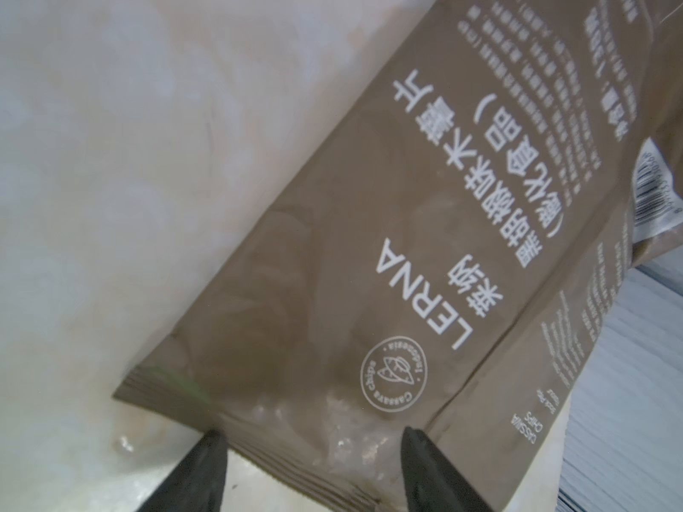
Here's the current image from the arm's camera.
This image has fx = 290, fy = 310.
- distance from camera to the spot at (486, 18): 3.6 inches
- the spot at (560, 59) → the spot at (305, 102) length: 3.3 inches
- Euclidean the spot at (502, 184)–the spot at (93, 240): 4.8 inches
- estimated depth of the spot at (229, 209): 3.3 inches
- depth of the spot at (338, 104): 3.8 inches
